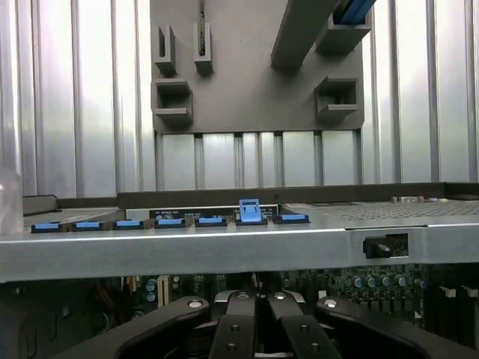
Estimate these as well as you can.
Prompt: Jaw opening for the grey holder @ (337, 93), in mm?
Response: 41 millimeters

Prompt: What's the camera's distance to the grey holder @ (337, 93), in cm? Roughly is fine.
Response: 28 centimeters

